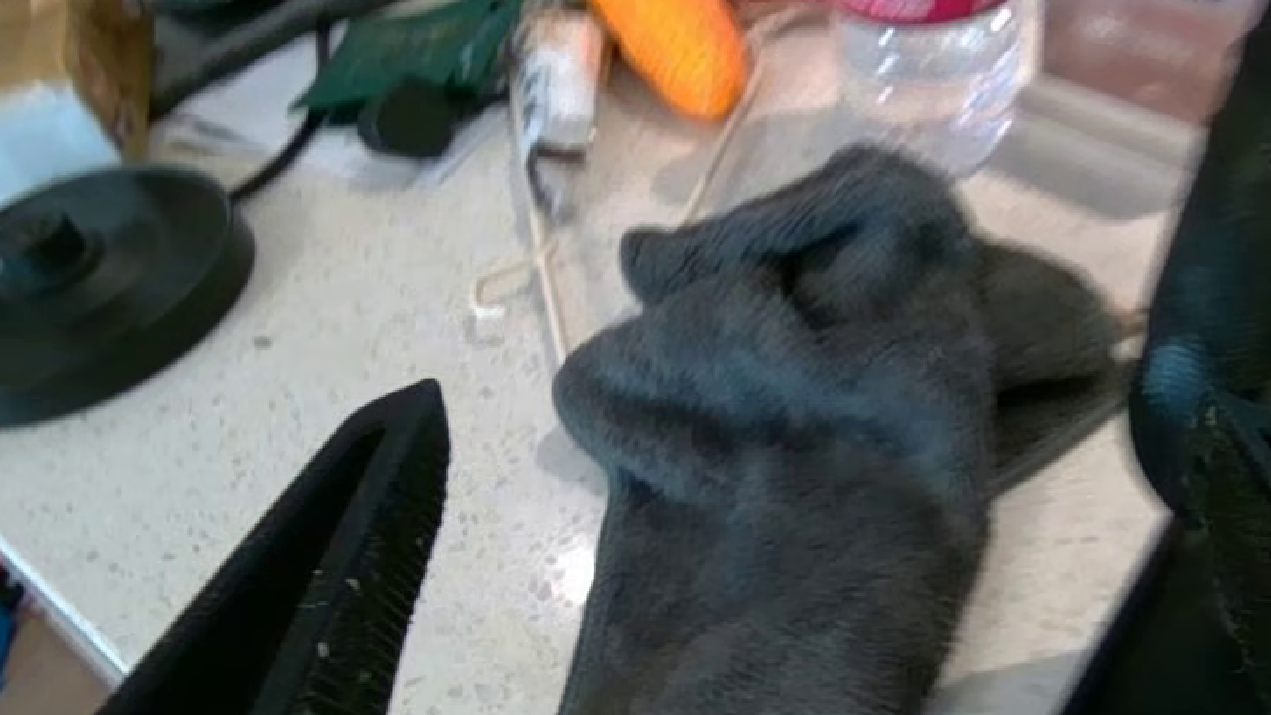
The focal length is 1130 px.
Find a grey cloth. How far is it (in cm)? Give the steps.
Location: (813, 465)
Edge pixels: (561, 367), (971, 594)
Span in pixels = √((971 − 561)² + (594 − 367)²) = 469 px
True span ≈ 13.0 cm
Depth = focal length × true span / span in pixels = 1130 × 13.0 / 469 = 31.3 cm
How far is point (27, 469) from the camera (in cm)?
37.4
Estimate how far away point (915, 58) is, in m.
0.373
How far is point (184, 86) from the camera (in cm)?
52.8
